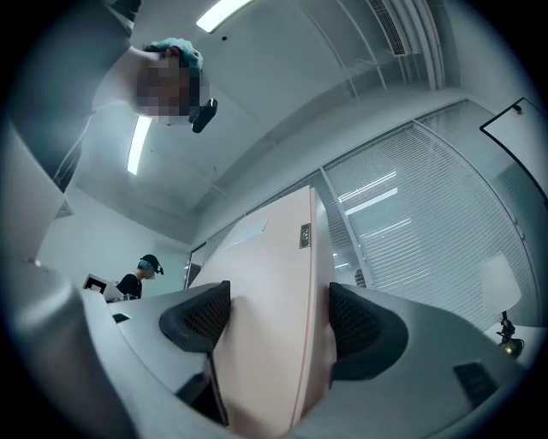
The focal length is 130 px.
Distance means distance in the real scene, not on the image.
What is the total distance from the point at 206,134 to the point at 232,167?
77.1 centimetres

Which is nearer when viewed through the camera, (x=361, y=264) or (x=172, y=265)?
(x=361, y=264)

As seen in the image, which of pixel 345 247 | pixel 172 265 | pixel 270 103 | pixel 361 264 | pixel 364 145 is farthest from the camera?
pixel 172 265

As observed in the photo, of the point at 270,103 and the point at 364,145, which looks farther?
the point at 270,103

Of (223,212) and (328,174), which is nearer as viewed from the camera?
(328,174)

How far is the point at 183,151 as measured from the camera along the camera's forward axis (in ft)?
6.244

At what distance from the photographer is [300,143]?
1661 millimetres

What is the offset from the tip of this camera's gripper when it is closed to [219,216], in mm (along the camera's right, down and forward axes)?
(-1035, -87, 2211)

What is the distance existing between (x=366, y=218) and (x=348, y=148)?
75.0 centimetres

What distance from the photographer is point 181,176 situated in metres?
2.308

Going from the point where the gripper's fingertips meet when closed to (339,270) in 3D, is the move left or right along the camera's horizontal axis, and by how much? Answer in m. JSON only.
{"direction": "right", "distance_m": 0.407}

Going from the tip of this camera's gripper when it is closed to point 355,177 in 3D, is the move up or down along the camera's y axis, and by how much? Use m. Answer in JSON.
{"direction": "up", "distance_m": 0.388}

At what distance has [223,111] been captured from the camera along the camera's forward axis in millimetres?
1497

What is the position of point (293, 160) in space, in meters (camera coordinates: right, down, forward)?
(0.231, -0.737, 1.571)

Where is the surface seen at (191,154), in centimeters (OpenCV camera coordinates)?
(-152.7, -115.8, 198.1)

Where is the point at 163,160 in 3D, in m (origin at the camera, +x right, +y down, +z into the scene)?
(-2.204, -1.132, 1.949)

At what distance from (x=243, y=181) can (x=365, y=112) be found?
2.135 metres

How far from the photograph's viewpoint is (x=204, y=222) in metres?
2.818

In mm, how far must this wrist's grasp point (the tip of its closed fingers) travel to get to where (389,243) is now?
828

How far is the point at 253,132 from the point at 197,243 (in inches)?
97.05

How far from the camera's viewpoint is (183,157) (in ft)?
6.537

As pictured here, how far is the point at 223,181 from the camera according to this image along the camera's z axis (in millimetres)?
2581

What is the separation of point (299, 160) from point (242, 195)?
3.450 ft

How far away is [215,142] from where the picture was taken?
73.80 inches

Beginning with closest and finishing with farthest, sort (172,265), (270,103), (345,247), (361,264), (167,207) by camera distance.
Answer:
(361,264)
(345,247)
(270,103)
(172,265)
(167,207)

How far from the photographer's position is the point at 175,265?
2.318 m

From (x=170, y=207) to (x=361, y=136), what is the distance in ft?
13.398
